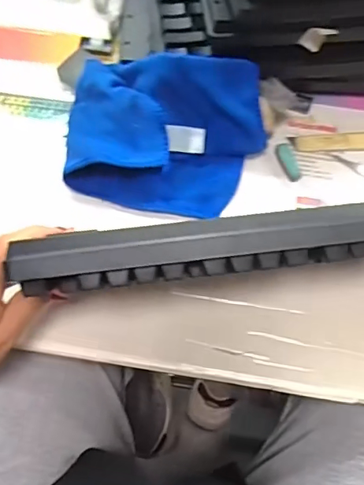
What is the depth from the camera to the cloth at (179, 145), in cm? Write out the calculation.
Opposite edges: (66, 137), (268, 137)
Physical span parallel to the image plane ~ 19.3 cm
Apparent span = 268 - 66 = 202 px
Focal length ~ 500 px
Depth = focal length * physical span / apparent span = 500 * 19.3 / 202 = 47.8 cm
